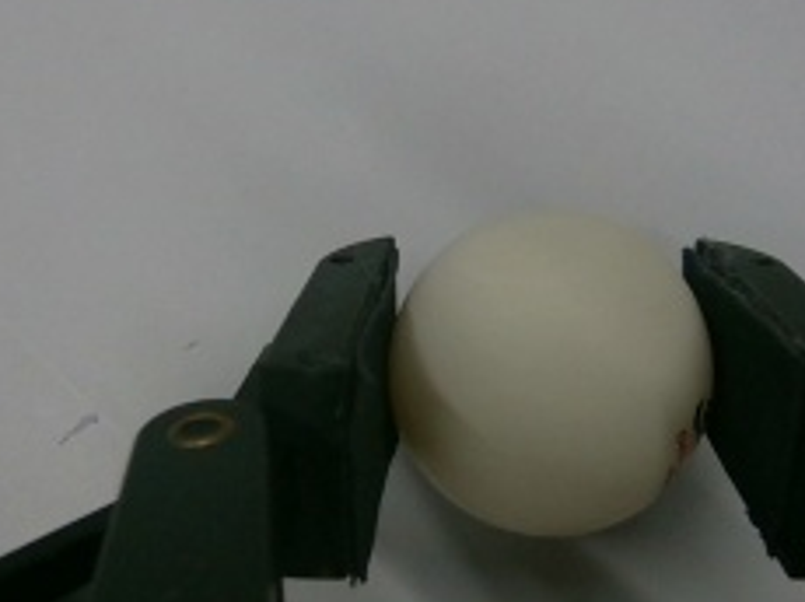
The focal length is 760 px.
(1) distance camera the white ball
A rough figure will do. Write numbers in words.
Solution: three inches
